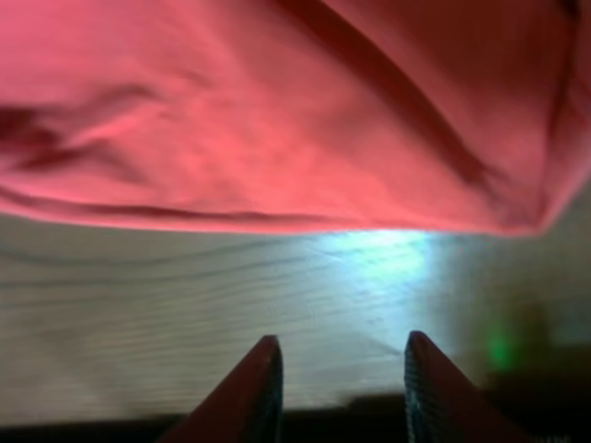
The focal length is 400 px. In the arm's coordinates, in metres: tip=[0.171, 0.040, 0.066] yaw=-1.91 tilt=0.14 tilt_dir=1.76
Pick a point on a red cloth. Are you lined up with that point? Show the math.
Red cloth: at (259, 116)
Spot straight below the gripper: (363, 230)
Error right in the image ≈ -0.037 m
Error up in the image ≈ 0.041 m
Image right, in the arm's axes = (cos(yaw), sin(yaw)) = (cos(-1.91), sin(-1.91)) = (-0.333, -0.943)
Image up, in the arm's axes = (-sin(yaw), cos(yaw)) = (0.943, -0.333)
Move = error right × image right + error up × image up = -0.037 × (-0.333, -0.943) + 0.041 × (0.943, -0.333) = (0.051, 0.021) m
New position = tip + move = (0.171, 0.040) + (0.051, 0.021) = (0.222, 0.061) m
Distance to move = √(0.051² + 0.021²) = 0.055 m
Lined up (within 0.02 m)? 0.055 ≥ 0.02, so no
